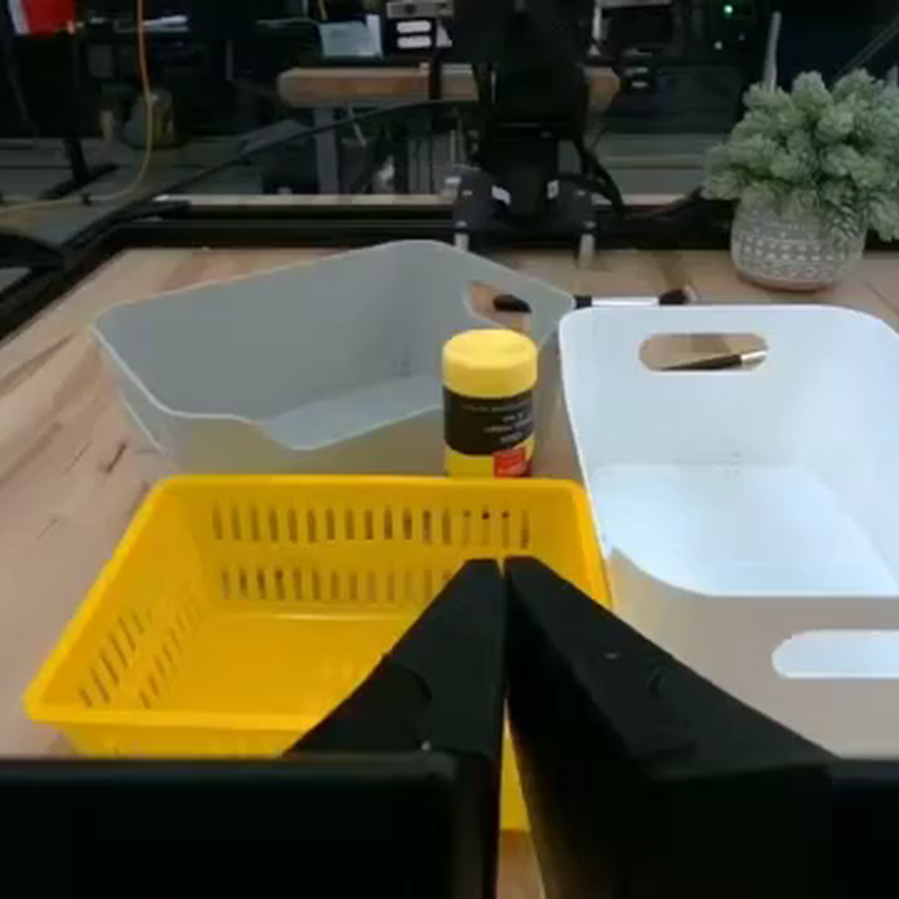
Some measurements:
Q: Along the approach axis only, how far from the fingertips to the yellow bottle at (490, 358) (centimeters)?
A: 18.1
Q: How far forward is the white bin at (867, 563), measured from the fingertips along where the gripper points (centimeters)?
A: 19.9
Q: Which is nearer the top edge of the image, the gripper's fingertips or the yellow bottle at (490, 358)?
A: the yellow bottle at (490, 358)
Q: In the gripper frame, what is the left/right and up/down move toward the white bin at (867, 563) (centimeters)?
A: 16.6 right and 9.8 down
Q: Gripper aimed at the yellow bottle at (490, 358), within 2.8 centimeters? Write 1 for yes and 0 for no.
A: 1
